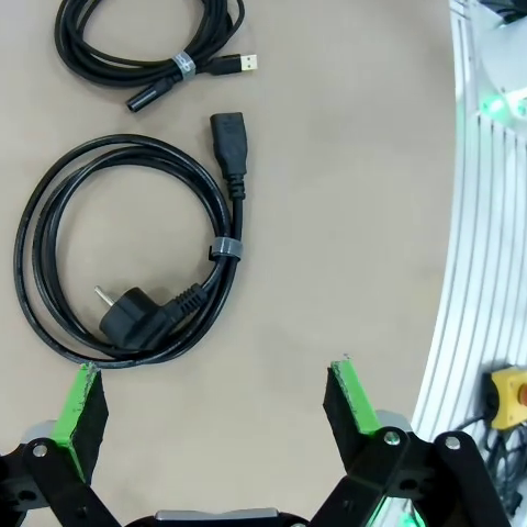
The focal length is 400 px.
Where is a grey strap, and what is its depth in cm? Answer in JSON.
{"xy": [231, 247], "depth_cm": 25.5}
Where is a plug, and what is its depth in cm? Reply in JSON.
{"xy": [231, 147], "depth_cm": 26.1}
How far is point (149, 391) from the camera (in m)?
0.27
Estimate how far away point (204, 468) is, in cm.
27.6
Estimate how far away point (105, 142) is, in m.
0.26
